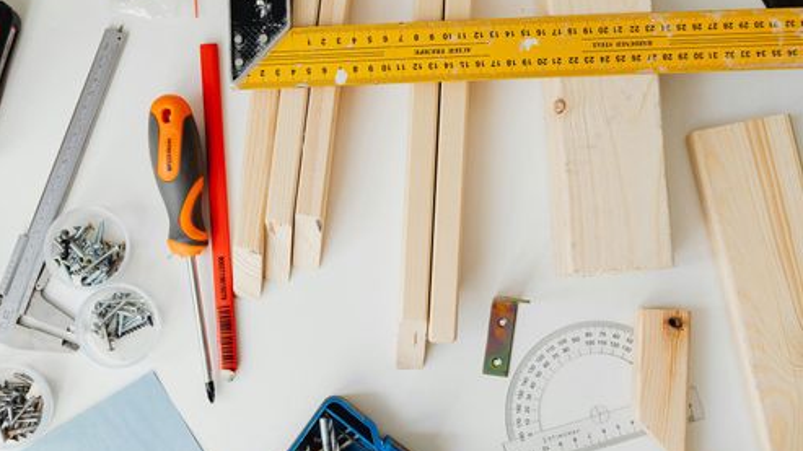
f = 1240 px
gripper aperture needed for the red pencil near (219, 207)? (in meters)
roughly 0.010 meters
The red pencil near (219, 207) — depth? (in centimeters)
About 73.1 centimeters from the camera.
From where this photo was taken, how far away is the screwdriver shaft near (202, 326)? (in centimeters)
73.4 centimeters from the camera.
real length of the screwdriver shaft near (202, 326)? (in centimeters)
Looks like 8.6 centimeters.
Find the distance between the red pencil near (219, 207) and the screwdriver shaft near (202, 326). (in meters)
I get 0.071 meters.
